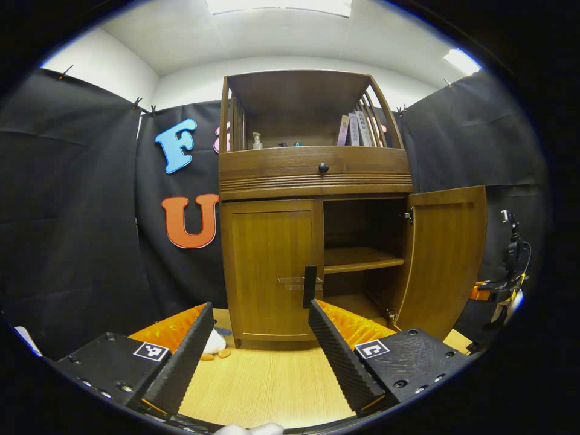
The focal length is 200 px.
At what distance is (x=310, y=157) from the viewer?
0.49 meters

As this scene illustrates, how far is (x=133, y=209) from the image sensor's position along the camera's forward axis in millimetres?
706

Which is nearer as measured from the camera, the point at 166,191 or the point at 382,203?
the point at 382,203

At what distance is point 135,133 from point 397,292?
4.697 ft

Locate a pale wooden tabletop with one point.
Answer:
(266,386)

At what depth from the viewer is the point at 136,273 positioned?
67.3 cm

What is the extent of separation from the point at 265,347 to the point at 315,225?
535mm

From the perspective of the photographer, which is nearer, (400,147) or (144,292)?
(400,147)

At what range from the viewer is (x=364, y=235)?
823 mm

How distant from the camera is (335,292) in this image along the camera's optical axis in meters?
0.82

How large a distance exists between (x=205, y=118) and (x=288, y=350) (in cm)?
128.2

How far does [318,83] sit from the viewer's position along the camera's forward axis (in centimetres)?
57.0

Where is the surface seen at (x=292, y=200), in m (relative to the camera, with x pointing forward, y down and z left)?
(0.489, -0.050, -0.007)

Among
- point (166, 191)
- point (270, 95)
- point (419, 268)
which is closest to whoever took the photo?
point (419, 268)

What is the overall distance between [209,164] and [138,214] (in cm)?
47.5

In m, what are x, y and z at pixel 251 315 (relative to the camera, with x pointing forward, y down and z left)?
(0.507, 0.338, 0.109)

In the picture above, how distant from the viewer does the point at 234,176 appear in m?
0.48

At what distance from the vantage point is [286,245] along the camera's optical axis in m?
0.49
